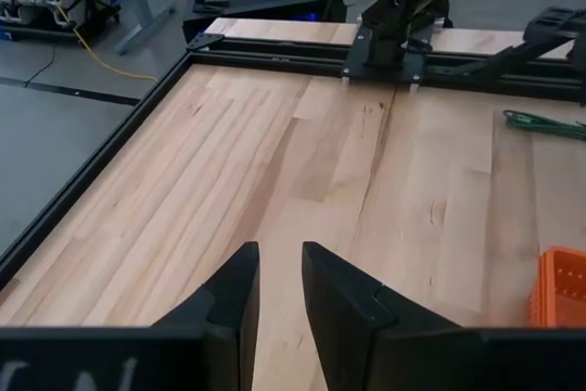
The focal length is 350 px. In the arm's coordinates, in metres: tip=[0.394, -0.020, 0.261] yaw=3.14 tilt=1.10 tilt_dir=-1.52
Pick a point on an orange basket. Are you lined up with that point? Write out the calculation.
Orange basket: pixel (567, 262)
Going straight down, the gripper lands: below the picture
Error right in the picture: about 0.242 m
Error up in the picture: about 0.102 m
Picture right, in the arm's axes = (cos(yaw), sin(yaw)) = (cos(3.14), sin(3.14)) = (-1.000, 0.002)
Picture up, in the arm's axes = (-sin(yaw), cos(yaw)) = (-0.002, -1.000)
Move = error right * picture right + error up * picture up = 0.242 * (-1.000, 0.002) + 0.102 * (-0.002, -1.000) = (-0.242, -0.102) m
New position = tip + move = (0.394, -0.020) + (-0.242, -0.102) = (0.152, -0.122) m
Distance to move = sqrt((-0.242)^2 + (-0.102)^2) = 0.263 m
Lined up (within 0.02 m)? 0.263 >= 0.02, so no
